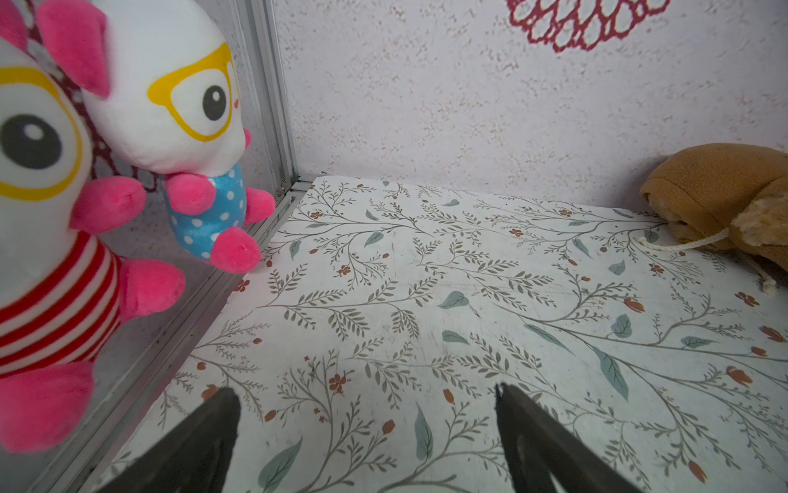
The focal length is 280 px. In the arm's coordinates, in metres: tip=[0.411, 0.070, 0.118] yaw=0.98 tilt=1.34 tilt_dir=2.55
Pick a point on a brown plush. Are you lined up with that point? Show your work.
Brown plush: pixel (688, 189)
Going straight down, the gripper lands at: (376, 485)
Error right in the picture ≈ 0.350 m
Error up in the picture ≈ 0.231 m
Picture right, in the arm's axes = (cos(yaw), sin(yaw)) = (cos(0.98), sin(0.98)) = (0.557, 0.830)
Picture up, in the arm's axes = (-sin(yaw), cos(yaw)) = (-0.830, 0.557)
Move = error right · picture right + error up · picture up = 0.350 · (0.557, 0.830) + 0.231 · (-0.830, 0.557) = (0.003, 0.419) m
Goal = tip + move = (0.411, 0.070) + (0.003, 0.419) = (0.414, 0.489) m
Length of the move = √(0.003² + 0.419²) = 0.419 m
Lined up (within 0.02 m)? 0.419 ≥ 0.02, so no
